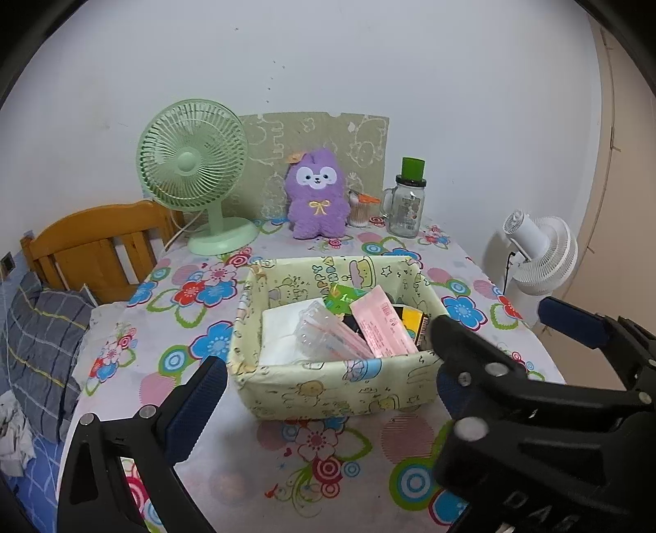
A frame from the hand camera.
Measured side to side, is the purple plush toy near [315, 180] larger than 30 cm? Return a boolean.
false
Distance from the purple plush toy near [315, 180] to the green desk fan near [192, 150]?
That's roughly 27.4 cm.
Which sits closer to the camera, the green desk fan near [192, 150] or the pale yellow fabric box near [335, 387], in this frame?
The pale yellow fabric box is closer to the camera.
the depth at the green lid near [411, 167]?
The camera is 48.7 cm from the green lid near [411, 167].
